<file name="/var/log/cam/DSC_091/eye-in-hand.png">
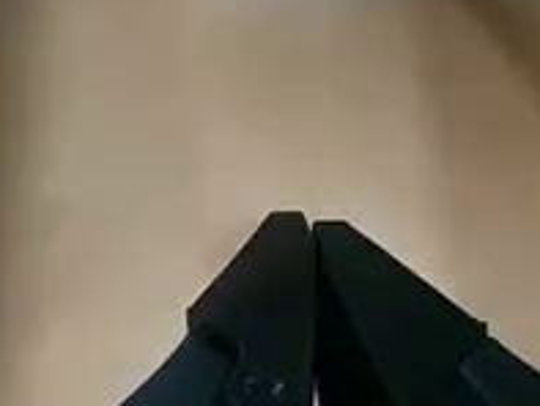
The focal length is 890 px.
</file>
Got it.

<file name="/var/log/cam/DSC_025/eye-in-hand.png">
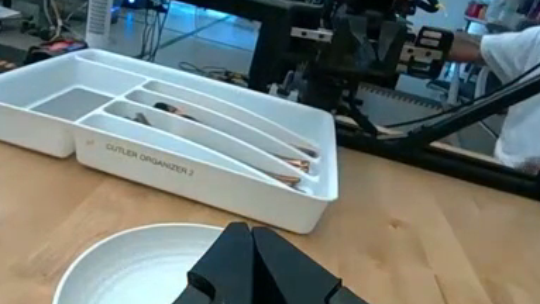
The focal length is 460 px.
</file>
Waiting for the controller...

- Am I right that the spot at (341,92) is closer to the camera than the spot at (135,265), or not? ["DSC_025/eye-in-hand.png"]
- No.
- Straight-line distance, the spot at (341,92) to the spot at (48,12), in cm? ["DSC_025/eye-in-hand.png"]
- 419.7cm.
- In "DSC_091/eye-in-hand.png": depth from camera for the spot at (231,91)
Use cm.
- 32.8cm.
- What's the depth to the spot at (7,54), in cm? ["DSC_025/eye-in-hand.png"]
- 336.8cm.
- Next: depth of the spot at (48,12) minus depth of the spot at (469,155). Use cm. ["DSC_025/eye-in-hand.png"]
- 329.5cm.
